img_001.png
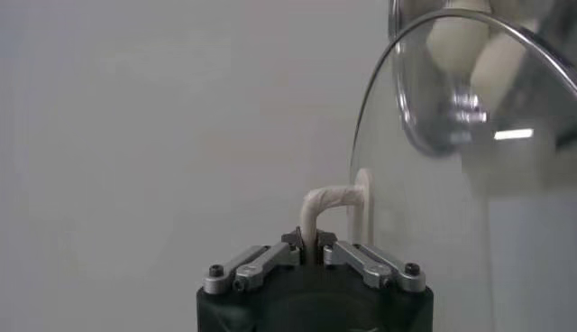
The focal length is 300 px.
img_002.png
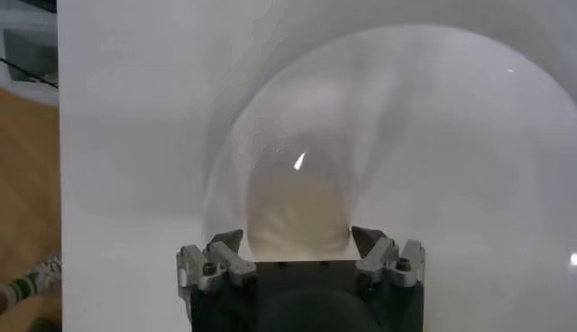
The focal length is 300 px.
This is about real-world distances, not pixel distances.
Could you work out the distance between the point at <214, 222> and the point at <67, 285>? ~153 millimeters
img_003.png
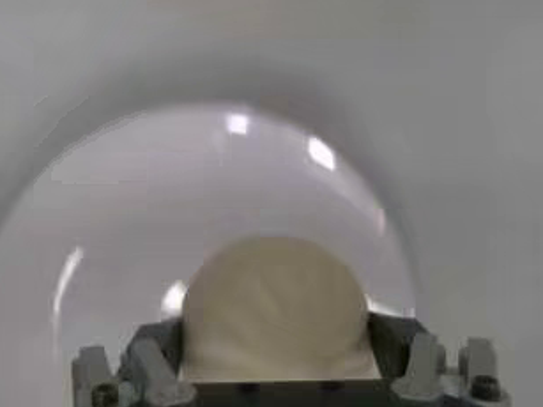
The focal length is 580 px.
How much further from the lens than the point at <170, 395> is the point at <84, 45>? ~269 millimeters
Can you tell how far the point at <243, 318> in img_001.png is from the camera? ~131 millimeters
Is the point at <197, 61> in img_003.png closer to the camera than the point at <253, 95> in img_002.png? no
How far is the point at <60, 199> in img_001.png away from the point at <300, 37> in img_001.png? ~510 millimeters
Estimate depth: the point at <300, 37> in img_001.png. ~525 millimeters
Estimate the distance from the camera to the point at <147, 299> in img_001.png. ~532 millimeters
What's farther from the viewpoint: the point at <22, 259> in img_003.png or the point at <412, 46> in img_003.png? the point at <412, 46> in img_003.png
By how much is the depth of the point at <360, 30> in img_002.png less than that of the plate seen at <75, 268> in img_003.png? 162 millimeters
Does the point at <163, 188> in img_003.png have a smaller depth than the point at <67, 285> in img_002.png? no
